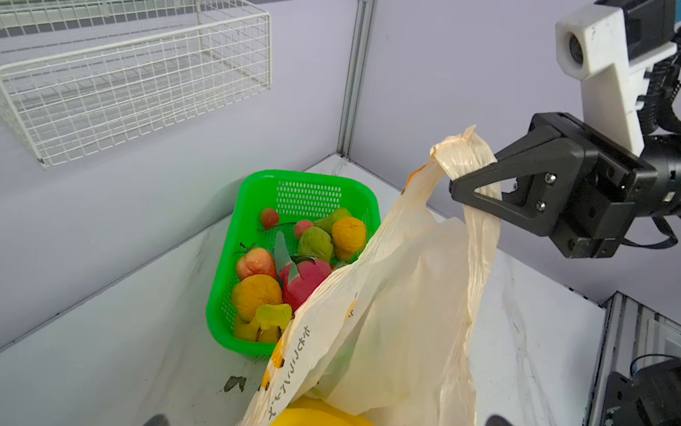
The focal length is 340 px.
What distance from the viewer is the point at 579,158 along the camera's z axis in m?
0.230

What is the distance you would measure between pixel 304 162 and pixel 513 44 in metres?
0.508

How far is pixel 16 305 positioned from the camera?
1.529 ft

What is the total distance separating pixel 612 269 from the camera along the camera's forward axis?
2.358ft

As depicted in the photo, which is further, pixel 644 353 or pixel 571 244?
pixel 644 353

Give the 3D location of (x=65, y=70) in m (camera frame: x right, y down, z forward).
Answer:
(-0.317, -0.152, 0.395)

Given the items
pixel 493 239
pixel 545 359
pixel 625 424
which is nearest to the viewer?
pixel 493 239

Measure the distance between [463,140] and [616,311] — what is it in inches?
26.60

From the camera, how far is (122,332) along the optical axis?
0.499 m

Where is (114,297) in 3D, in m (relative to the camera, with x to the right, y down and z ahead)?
(-0.375, 0.131, 0.542)

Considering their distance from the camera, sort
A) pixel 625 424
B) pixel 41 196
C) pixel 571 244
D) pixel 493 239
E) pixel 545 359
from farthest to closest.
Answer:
pixel 545 359 > pixel 625 424 > pixel 41 196 > pixel 493 239 > pixel 571 244

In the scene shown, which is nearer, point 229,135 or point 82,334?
point 82,334

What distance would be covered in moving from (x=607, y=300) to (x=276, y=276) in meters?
0.720

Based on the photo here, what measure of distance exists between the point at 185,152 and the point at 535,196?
540 mm

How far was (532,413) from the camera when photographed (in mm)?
508

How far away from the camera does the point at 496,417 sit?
0.294ft

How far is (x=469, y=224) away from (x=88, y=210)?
529 mm

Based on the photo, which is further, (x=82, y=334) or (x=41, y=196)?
(x=82, y=334)

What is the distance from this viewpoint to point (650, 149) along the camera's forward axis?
0.783ft

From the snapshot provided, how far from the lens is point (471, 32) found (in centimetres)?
70.5

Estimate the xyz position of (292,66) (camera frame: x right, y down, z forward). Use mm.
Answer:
(-100, -275, 714)

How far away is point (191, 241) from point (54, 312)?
23.4cm

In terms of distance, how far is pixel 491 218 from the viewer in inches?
10.86
